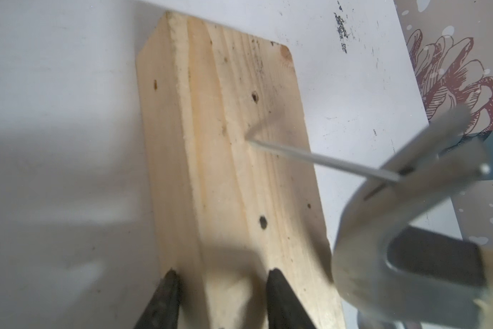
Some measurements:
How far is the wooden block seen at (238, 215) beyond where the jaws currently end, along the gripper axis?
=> 0.9 cm
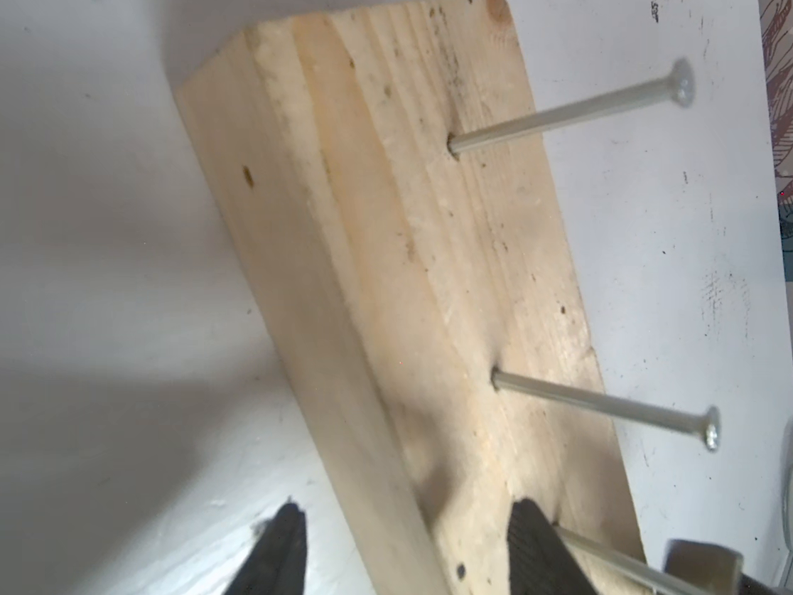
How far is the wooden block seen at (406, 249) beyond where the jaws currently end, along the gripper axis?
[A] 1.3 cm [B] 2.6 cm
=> [B] 2.6 cm
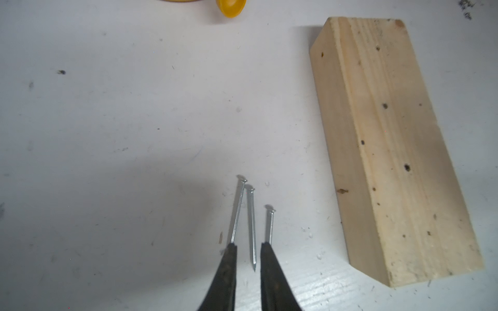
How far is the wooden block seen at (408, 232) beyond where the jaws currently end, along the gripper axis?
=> 2.2 cm
